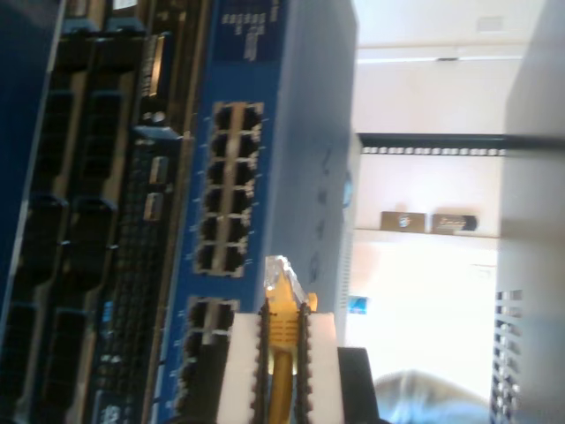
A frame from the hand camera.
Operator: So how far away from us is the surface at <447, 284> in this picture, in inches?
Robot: ~98.2 inches
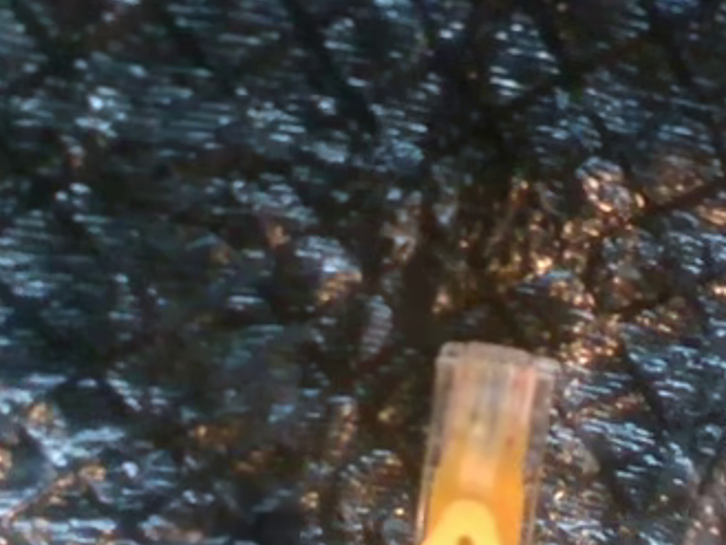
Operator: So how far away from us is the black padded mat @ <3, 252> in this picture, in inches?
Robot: ~4.8 inches
